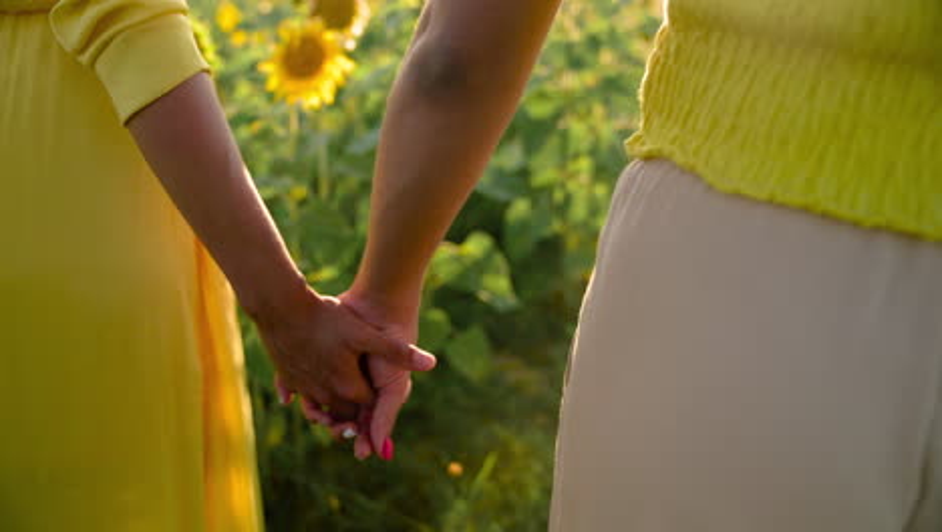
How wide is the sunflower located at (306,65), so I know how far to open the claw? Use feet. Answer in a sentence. The physical width of the sunflower located at (306,65) comes out to 0.5 feet.
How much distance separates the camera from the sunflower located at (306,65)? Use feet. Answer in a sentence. The sunflower located at (306,65) appears at a camera distance of 11.0 feet.
